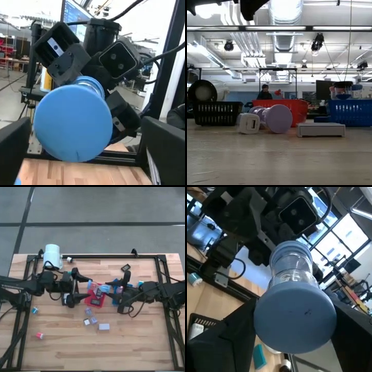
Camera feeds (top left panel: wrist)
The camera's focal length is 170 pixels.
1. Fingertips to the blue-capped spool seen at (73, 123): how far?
Close to 2.1 centimeters.
